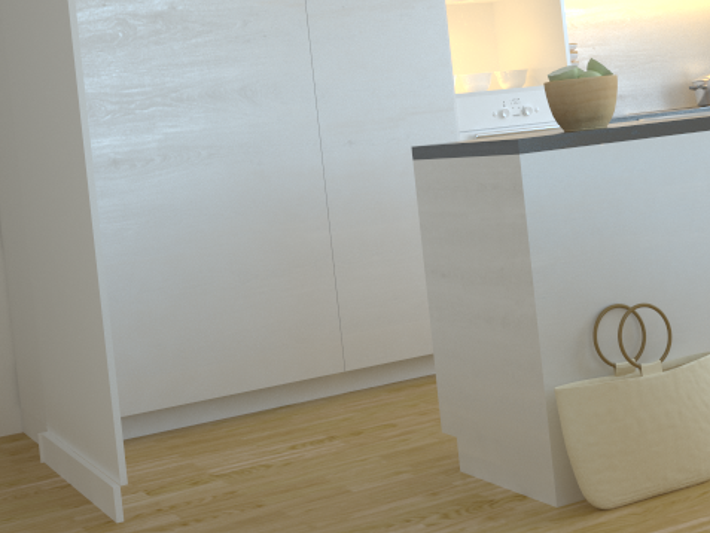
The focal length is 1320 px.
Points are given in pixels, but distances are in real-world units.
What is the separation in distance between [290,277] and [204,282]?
13.2 inches

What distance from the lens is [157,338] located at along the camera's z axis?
15.8 feet

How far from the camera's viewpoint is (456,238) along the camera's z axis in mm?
3705

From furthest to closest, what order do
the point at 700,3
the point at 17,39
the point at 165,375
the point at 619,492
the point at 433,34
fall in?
the point at 700,3, the point at 433,34, the point at 165,375, the point at 17,39, the point at 619,492

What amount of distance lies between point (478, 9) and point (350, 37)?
1103 millimetres

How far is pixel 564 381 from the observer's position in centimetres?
342

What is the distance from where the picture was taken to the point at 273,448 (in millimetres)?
4465

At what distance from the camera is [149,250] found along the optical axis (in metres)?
4.80

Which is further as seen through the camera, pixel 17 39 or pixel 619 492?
pixel 17 39

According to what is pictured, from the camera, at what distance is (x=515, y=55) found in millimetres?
5887

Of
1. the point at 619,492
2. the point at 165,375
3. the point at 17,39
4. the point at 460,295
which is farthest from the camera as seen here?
the point at 165,375

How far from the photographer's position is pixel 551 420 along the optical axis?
341 centimetres

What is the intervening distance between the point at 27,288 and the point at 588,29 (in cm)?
295

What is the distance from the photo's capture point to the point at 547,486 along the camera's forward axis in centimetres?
345

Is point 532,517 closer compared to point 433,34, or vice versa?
point 532,517

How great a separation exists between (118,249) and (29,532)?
47.7 inches

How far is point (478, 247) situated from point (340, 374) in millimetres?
1746

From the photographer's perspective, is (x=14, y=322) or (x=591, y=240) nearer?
(x=591, y=240)

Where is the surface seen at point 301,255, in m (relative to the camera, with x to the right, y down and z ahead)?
(-0.20, -0.05, 5.04)

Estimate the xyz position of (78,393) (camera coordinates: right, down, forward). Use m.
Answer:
(-0.84, 0.38, 4.17)

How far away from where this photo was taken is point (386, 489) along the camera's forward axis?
381cm

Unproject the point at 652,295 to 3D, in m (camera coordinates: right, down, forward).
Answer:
(0.80, 0.08, 3.53)

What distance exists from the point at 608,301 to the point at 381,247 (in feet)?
5.95
